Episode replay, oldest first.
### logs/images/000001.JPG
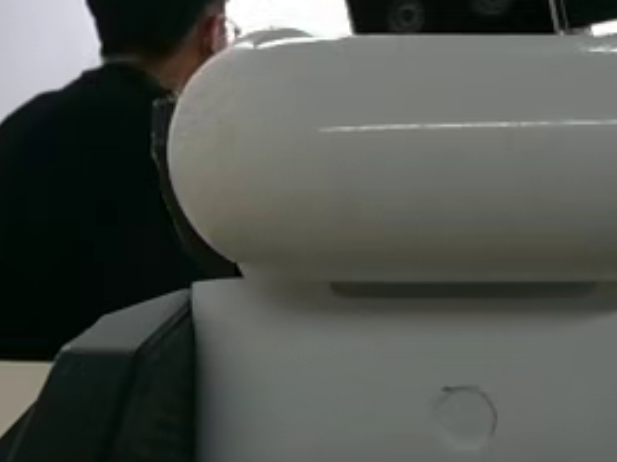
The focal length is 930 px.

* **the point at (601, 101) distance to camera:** 7.7 centimetres
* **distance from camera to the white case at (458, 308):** 8.7 centimetres
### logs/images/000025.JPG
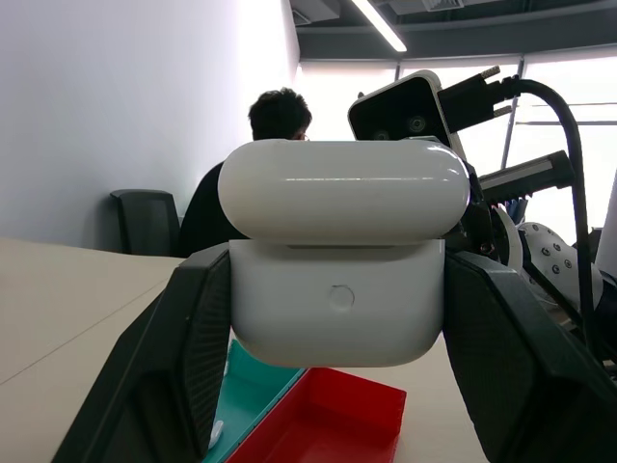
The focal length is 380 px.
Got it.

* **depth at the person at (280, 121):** 103.7 centimetres
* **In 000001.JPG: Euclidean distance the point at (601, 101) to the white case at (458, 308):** 2.3 centimetres
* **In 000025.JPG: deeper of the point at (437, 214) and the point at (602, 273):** the point at (602, 273)
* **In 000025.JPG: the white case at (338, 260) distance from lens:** 8.7 centimetres
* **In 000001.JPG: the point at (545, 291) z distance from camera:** 8.6 centimetres
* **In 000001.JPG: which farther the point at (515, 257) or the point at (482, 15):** the point at (482, 15)
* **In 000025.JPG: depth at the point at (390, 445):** 27.6 centimetres
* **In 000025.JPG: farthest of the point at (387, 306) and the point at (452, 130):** the point at (452, 130)
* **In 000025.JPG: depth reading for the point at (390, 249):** 8.7 centimetres
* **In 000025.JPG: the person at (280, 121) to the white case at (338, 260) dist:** 100.3 centimetres
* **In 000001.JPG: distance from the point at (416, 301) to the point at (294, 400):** 1.5 centimetres
